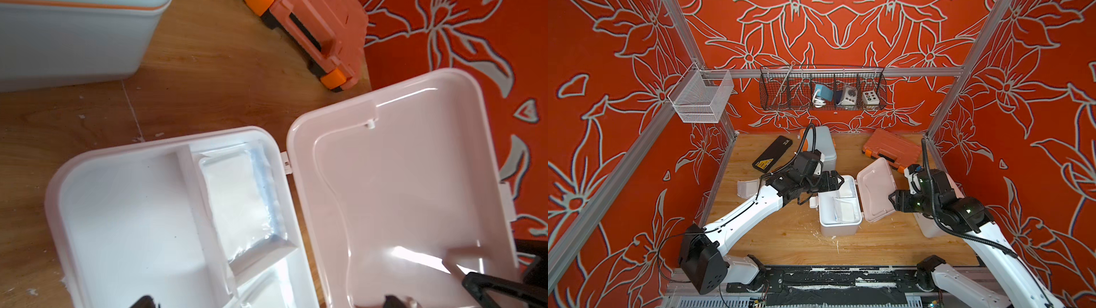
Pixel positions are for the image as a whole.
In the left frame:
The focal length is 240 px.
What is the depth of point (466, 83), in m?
0.198
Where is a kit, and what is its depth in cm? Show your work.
Position in the image: (132, 224)
Edges: (72, 301), (511, 198)
Apparent span = sqrt((511 - 72)^2 + (301 - 198)^2) = 451 px
Actual span: about 31.4 cm
Depth = focal length * actual span / apparent span = 240 * 31.4 / 451 = 16.7 cm
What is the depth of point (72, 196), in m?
0.126
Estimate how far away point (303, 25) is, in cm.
40.1
